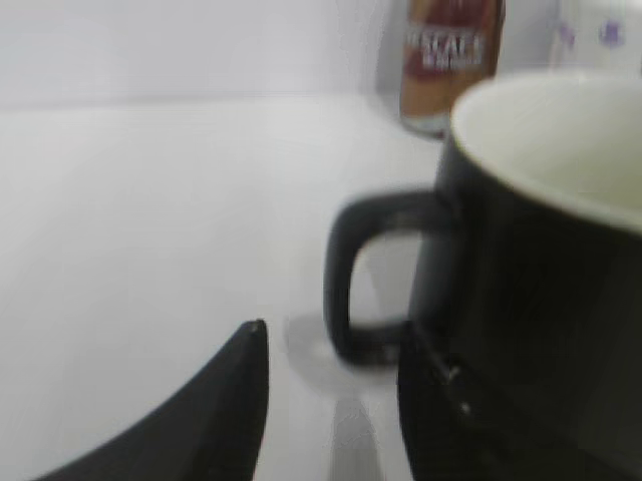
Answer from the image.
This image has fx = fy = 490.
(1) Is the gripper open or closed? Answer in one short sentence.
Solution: The gripper is open.
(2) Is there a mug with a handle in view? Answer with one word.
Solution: Yes
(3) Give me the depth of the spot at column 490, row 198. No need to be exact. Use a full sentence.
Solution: The depth of the spot at column 490, row 198 is 11 centimeters.
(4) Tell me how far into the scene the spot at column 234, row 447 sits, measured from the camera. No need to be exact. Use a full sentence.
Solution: The photo places the spot at column 234, row 447 at a depth of 9 centimeters.
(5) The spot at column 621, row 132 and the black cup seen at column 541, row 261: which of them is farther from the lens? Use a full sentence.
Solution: Between the spot at column 621, row 132 and the black cup seen at column 541, row 261, the object deeper in the scene is the spot at column 621, row 132.
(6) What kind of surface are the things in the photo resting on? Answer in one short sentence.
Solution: They are resting on a plain white surface.
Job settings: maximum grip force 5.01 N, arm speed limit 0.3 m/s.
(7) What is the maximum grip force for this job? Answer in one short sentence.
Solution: The maximum grip force is 5.01 N.
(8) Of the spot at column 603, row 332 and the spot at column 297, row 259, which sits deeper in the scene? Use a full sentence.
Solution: Of the spot at column 603, row 332 and the spot at column 297, row 259, the one sitting further away is the spot at column 297, row 259.
